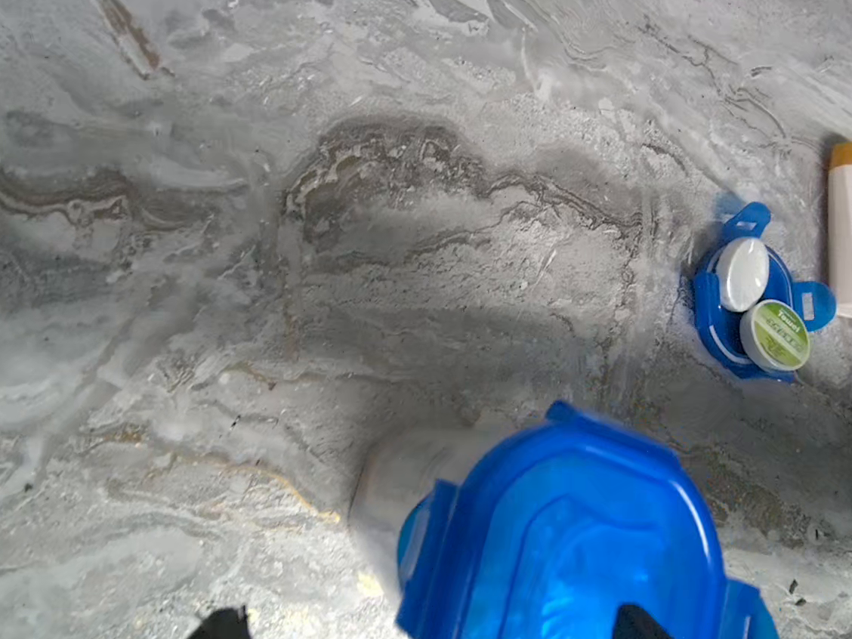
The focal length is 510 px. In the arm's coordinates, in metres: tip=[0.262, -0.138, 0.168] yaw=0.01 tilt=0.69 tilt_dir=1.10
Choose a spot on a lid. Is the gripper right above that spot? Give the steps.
Lid: pixel (564, 590)
Spot straight below the gripper: (402, 606)
Gap right in the picture ≈ 0.039 m
Gap up in the picture ≈ 0.001 m
Picture right, in the arm's axes = (cos(yaw), sin(yaw)) = (cos(0.01), sin(0.01)) = (1.000, 0.010)
Picture up, in the arm's axes = (-sin(yaw), cos(yaw)) = (-0.010, 1.000)
Move = gap right × picture right + gap up × picture up = 0.039 × (1.000, 0.010) + 0.001 × (-0.010, 1.000) = (0.039, 0.001) m
Goal = tip + move = (0.262, -0.138) + (0.039, 0.001) = (0.301, -0.137) m
Distance to move = √(0.039² + 0.001²) = 0.039 m
Lined up (within 0.02 m)? 0.039 ≥ 0.02, so no
